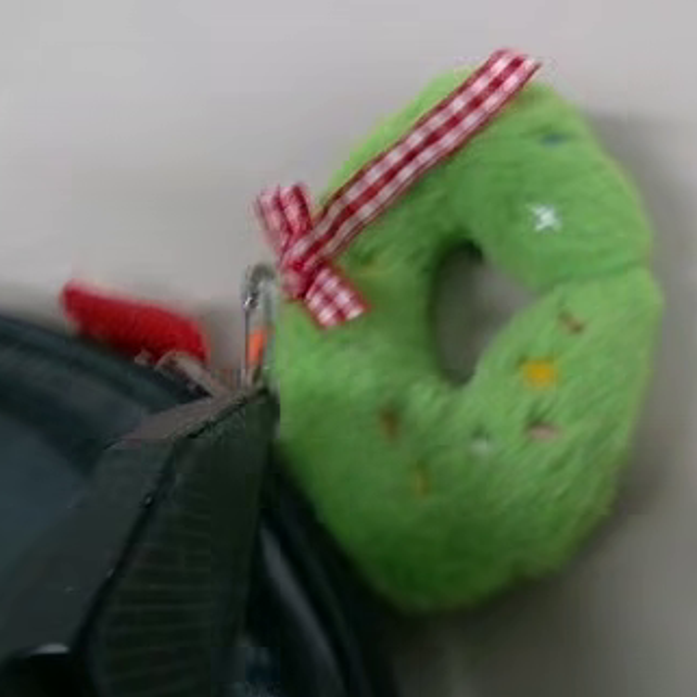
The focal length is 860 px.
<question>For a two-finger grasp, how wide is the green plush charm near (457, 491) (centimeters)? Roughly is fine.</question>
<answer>6 cm or so.</answer>
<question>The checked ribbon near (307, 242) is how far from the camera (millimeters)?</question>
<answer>I'd estimate 116 mm.</answer>
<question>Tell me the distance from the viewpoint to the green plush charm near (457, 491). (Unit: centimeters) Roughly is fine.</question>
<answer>That's 10 cm.</answer>
